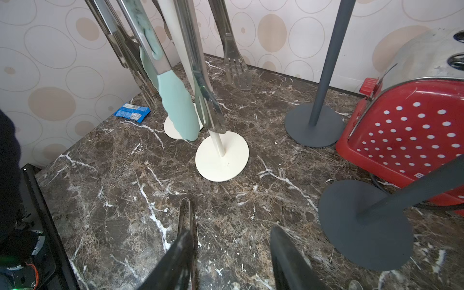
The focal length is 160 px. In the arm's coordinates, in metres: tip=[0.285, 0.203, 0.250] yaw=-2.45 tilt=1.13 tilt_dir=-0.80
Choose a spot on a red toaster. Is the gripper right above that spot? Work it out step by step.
Red toaster: pixel (403, 135)
Going straight down, the gripper lands at: (254, 265)
Gap right in the image ≈ 0.239 m
Gap up in the image ≈ 0.142 m
Image right, in the arm's axes = (cos(yaw), sin(yaw)) = (cos(-2.45), sin(-2.45)) = (-0.770, -0.638)
Image up, in the arm's axes = (-sin(yaw), cos(yaw)) = (0.638, -0.770)
Move = gap right · image right + gap up · image up = 0.239 · (-0.770, -0.638) + 0.142 · (0.638, -0.770) = (-0.093, -0.262) m
Target = tip + move = (0.285, 0.203) + (-0.093, -0.262) = (0.192, -0.059) m
Length of the move = √((-0.093)² + (-0.262)²) = 0.278 m
Lined up (within 0.02 m)? 0.278 ≥ 0.02, so no
